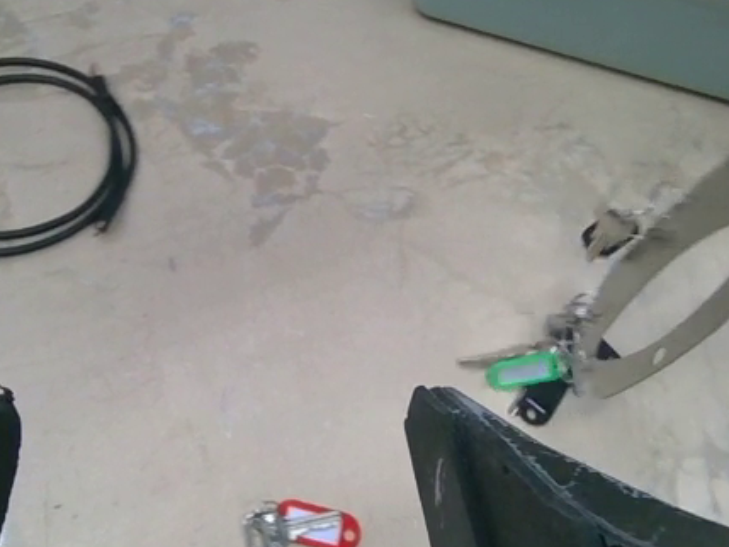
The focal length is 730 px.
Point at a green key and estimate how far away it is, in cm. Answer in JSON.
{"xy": [536, 367], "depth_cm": 43.8}
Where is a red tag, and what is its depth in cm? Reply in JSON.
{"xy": [335, 537], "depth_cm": 39.6}
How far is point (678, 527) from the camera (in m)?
0.081
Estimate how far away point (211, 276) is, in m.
0.458
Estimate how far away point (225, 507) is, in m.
0.397
